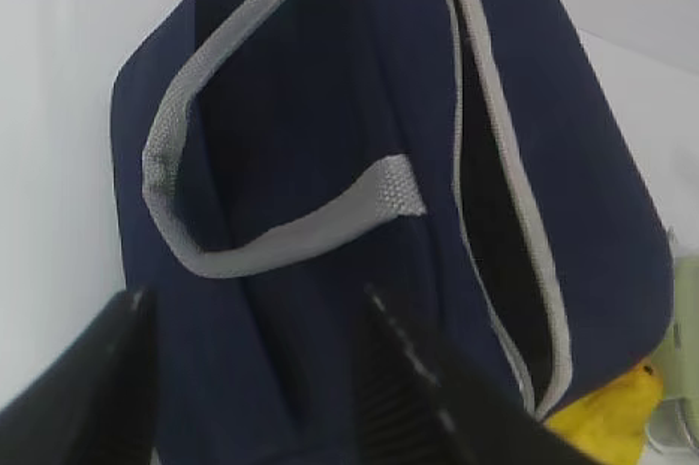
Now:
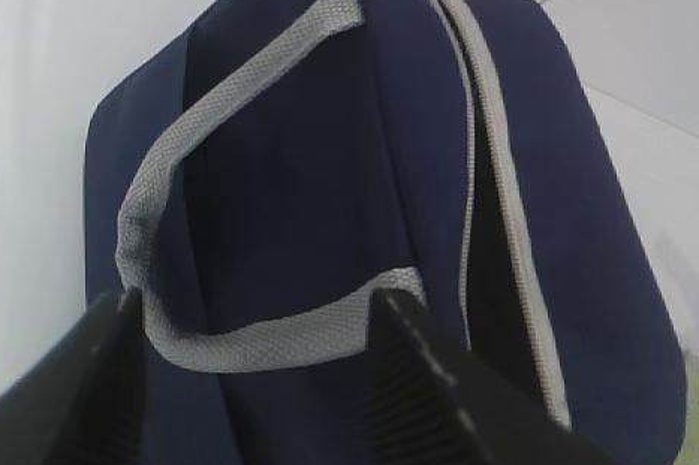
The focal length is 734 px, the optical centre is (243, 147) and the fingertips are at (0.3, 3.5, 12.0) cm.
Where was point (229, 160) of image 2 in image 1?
[239, 92]
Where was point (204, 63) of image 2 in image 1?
[209, 13]
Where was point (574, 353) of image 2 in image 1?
[559, 225]
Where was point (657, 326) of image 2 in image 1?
[643, 211]
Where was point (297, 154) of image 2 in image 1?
[298, 75]
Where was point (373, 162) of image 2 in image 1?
[364, 71]
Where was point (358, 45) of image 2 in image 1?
out of view
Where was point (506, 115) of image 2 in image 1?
[488, 27]
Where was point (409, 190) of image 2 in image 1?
[398, 92]
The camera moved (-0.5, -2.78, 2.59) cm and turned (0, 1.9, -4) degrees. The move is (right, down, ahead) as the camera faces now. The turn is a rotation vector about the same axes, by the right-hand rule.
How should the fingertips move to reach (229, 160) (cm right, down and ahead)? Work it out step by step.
In image 1: (239, 92)
Lens distortion: small
Without the rotation = (239, 92) rotated by (0, -1.9, 4) degrees = (219, 91)
Shift in y = 91 − 160 = -69 px
Pixels from centre = 91 − 147 = -56 px
Depth = (focal length × move down − pixels from centre × move ahead) / shift = (734 × (-2.78) − (-56) × 2.59) / (-69) = (-2040.52 − (-145.04)) / (-69) = -1895.48 / (-69) = 27.5 cm
Right of the camera = (x − centre x) × depth / focal length = (229 − 243) × 27.5 / 734 = -0.5 cm
Down from the camera = (y − centre y) × depth / focal length = (160 − 147) × 27.5 / 734 = 0.5 cm
Offset = (right, down, depth) − fingertips = (-0.5, 0.5, 27.5) − (0.3, 3.5, 12.0) = (-0.8, -3.0, 15.5) cm
Between the fingers? no
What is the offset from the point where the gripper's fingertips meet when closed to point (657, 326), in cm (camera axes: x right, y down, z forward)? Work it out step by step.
In image 1: (643, 211)
Lens distortion: small
Without the rotation = (643, 211) rotated by (0, -1.9, 4) degrees = (607, 236)
Shift in y = 236 − 326 = -90 px
Pixels from centre = 236 − 147 = 89 px
Depth = (focal length × move down − pixels from centre × move ahead) / shift = (734 × (-2.78) − 89 × 2.59) / (-90) = (-2040.52 − 230.51) / (-90) = -2271.03 / (-90) = 25.2 cm
Right of the camera ≈ 14.0 cm
Down from the camera ≈ 6.1 cm
Offset = (right, down, depth) − fingertips = (14.0, 6.1, 25.2) − (0.3, 3.5, 12.0) = (13.7, 2.6, 13.2) cm
Between the fingers? no
